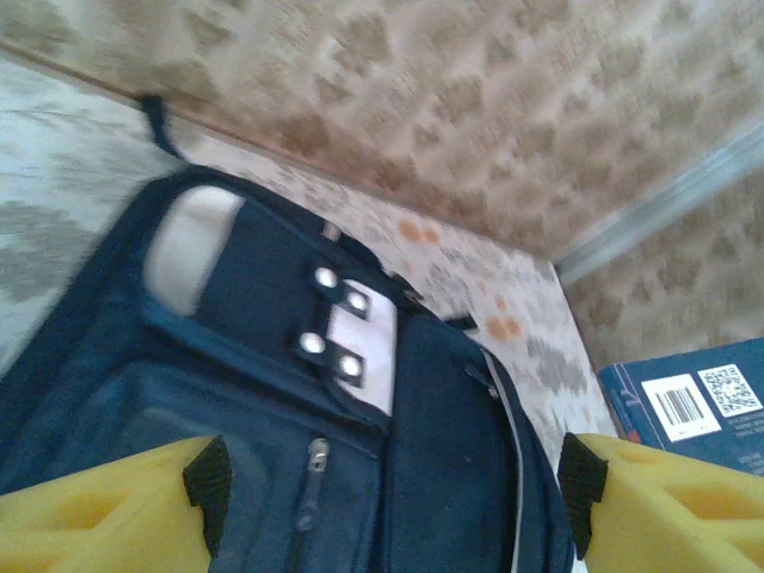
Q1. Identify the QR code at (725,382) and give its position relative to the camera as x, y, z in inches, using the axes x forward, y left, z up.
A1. (9.3, -6.8, -1.9)

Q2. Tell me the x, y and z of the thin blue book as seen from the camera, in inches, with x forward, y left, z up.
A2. (8.9, -5.9, -2.3)

